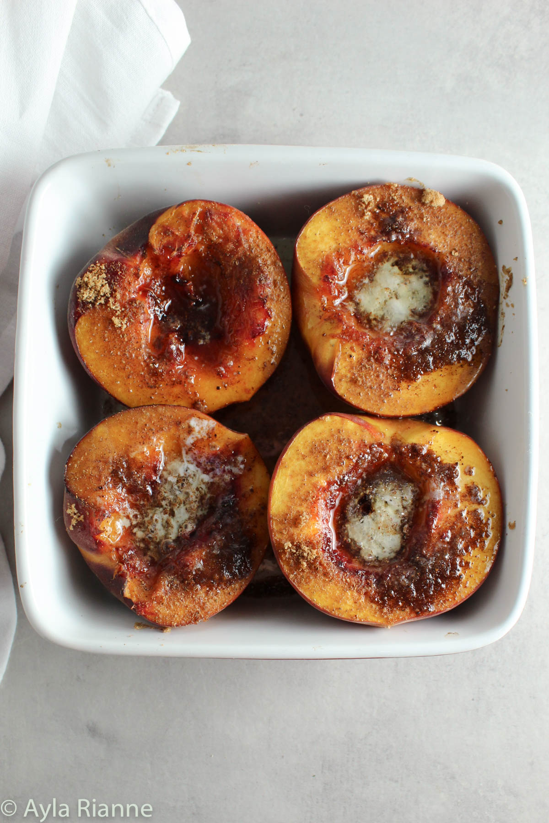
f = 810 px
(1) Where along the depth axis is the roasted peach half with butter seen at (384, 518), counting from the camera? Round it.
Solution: Approximately 27 centimeters
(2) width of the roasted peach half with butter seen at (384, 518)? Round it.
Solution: Approximately 8 centimeters
